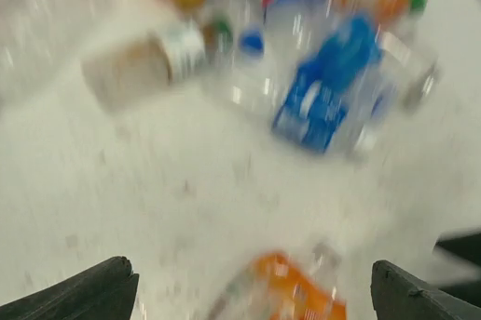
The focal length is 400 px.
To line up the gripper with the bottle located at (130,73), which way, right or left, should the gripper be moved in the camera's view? left
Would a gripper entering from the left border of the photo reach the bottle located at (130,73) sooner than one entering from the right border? yes
